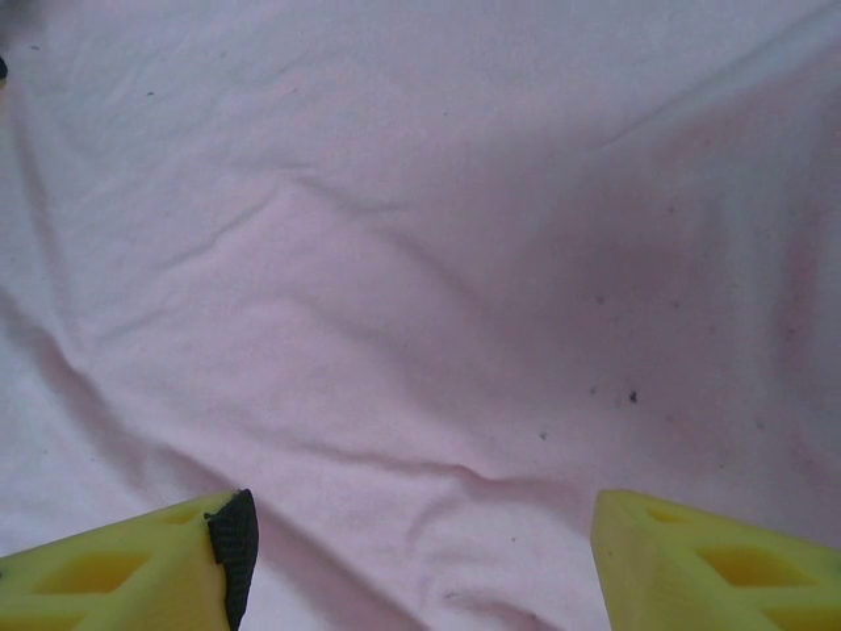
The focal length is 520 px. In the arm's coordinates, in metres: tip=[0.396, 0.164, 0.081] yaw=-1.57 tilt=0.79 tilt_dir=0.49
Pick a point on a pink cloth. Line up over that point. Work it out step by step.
Pink cloth: at (360, 262)
Spot straight below the gripper: (523, 486)
Gap right in the image ~ -0.056 m
Gap up in the image ~ 0.079 m
Image right, in the arm's axes = (cos(yaw), sin(yaw)) = (cos(-1.57), sin(-1.57)) = (0.001, -1.000)
Image up, in the arm's axes = (-sin(yaw), cos(yaw)) = (1.000, 0.001)
Move = gap right * image right + gap up * image up = -0.056 * (0.001, -1.000) + 0.079 * (1.000, 0.001) = (0.079, 0.056) m
Target = tip + move = (0.396, 0.164) + (0.079, 0.056) = (0.475, 0.220) m
Length of the move = sqrt(0.079**2 + 0.056**2) = 0.097 m
Lined up to begin with (within 0.02 m)? 0.097 >= 0.02, so no
